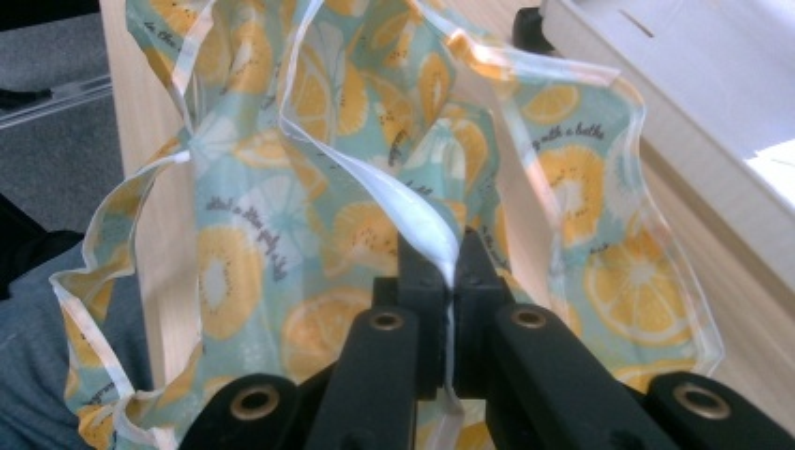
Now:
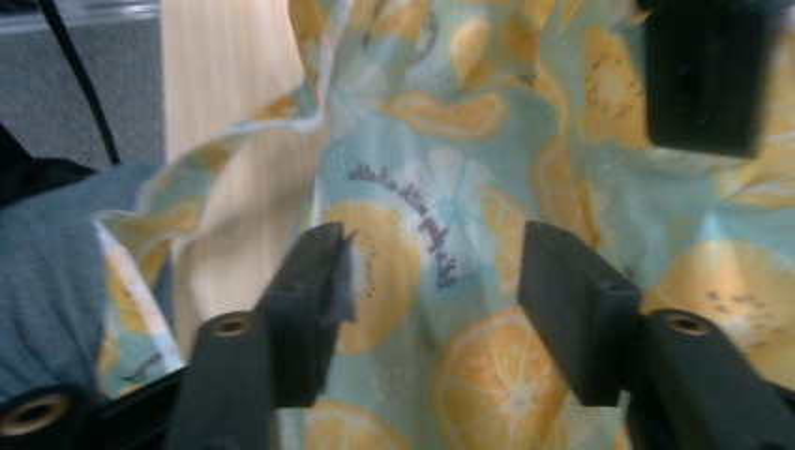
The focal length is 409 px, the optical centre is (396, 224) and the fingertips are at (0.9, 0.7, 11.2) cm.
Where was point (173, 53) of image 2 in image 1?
[124, 121]
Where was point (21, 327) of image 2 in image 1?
[36, 372]
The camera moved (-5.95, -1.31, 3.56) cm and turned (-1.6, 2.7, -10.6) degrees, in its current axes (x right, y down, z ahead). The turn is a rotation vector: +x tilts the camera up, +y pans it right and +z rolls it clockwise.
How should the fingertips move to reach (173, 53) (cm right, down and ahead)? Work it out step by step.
In image 1: (124, 121)
Lens distortion: small
Corrected for the turn = (124, 121) rotated by (1.6, -2.7, 10.6) degrees = (119, 53)
Disparity in x = 119 - 173 = -54 px
Pixels from centre = 119 - 396 = -277 px
Depth = (focal length · move right - pixels from centre · move ahead) / disparity = (409 · (-5.95) - (-277) · 3.56) / (-54) = (-2433.55 - (-986.12)) / (-54) = -1447.43 / (-54) = 26.8 cm
Right of the camera ≈ -14.8 cm
Down from the camera ≈ -11.3 cm
From the fingertips = (right, down, depth) - fingertips = (-14.8, -11.3, 26.8) - (0.9, 0.7, 11.2) = (-15.7, -12.0, 15.6) cm
Would the fingertips close on that exact spot? no
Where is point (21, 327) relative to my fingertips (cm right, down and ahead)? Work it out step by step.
In image 1: (36, 372)
Lens distortion: small
Corrected for the turn = (36, 372) rotated by (1.6, -2.7, 10.6) degrees = (-18, 293)
Disparity in x = -18 - 21 = -39 px
Pixels from centre = -18 - 396 = -414 px
Depth = (focal length · move right - pixels from centre · move ahead) / disparity = (409 · (-5.95) - (-414) · 3.56) / (-39) = (-2433.55 - (-1473.84)) / (-39) = -959.71 / (-39) = 24.6 cm
Right of the camera ≈ -22.8 cm
Down from the camera ≈ 6.2 cm
From the fingertips = (right, down, depth) - fingertips = (-22.8, 6.2, 24.6) - (0.9, 0.7, 11.2) = (-23.7, 5.5, 13.4) cm
Would the fingertips close on that exact spot? no
